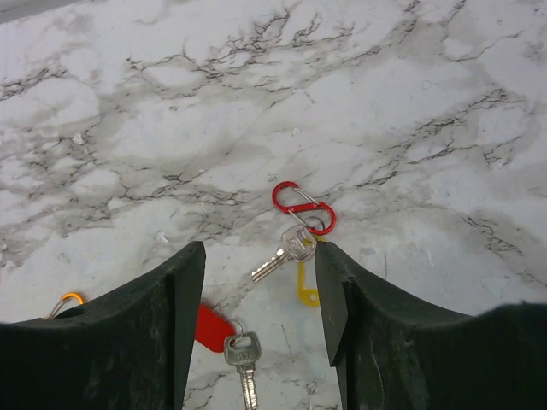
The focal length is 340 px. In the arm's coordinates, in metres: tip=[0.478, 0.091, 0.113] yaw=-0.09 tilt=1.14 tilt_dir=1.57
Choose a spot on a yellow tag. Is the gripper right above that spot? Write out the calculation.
Yellow tag: at (307, 286)
Spot straight below the gripper: (288, 264)
Gap right in the image ~ 0.012 m
Gap up in the image ~ -0.015 m
Image right, in the arm's axes = (cos(yaw), sin(yaw)) = (cos(-0.09), sin(-0.09)) = (0.996, -0.090)
Image up, in the arm's axes = (-sin(yaw), cos(yaw)) = (0.090, 0.996)
Move = gap right * image right + gap up * image up = 0.012 * (0.996, -0.090) + (-0.015) * (0.090, 0.996) = (0.011, -0.016) m
Goal = tip + move = (0.478, 0.091) + (0.011, -0.016) = (0.489, 0.075) m
Length of the move = sqrt(0.011**2 + (-0.016)**2) = 0.019 m
Lined up (within 0.02 m)? 0.019 < 0.02, so yes
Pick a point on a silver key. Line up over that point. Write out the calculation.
Silver key: at (286, 249)
Spot straight below the gripper: (288, 264)
Gap right in the image ~ -0.002 m
Gap up in the image ~ 0.011 m
Image right, in the arm's axes = (cos(yaw), sin(yaw)) = (cos(-0.09), sin(-0.09)) = (0.996, -0.090)
Image up, in the arm's axes = (-sin(yaw), cos(yaw)) = (0.090, 0.996)
Move = gap right * image right + gap up * image up = -0.002 * (0.996, -0.090) + 0.011 * (0.090, 0.996) = (-0.001, 0.011) m
Goal = tip + move = (0.478, 0.091) + (-0.001, 0.011) = (0.477, 0.102) m
Length of the move = sqrt((-0.001)**2 + 0.011**2) = 0.011 m
Lined up to begin with (within 0.02 m)? 0.011 < 0.02, so yes
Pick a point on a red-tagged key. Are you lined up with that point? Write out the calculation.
Red-tagged key: at (244, 360)
Spot straight below the gripper: (288, 264)
Gap right in the image ~ -0.033 m
Gap up in the image ~ -0.064 m
Image right, in the arm's axes = (cos(yaw), sin(yaw)) = (cos(-0.09), sin(-0.09)) = (0.996, -0.090)
Image up, in the arm's axes = (-sin(yaw), cos(yaw)) = (0.090, 0.996)
Move = gap right * image right + gap up * image up = -0.033 * (0.996, -0.090) + (-0.064) * (0.090, 0.996) = (-0.039, -0.061) m
Goal = tip + move = (0.478, 0.091) + (-0.039, -0.061) = (0.439, 0.030) m
Length of the move = sqrt((-0.039)**2 + (-0.061)**2) = 0.072 m
Lined up (within 0.02 m)? 0.072 >= 0.02, so no
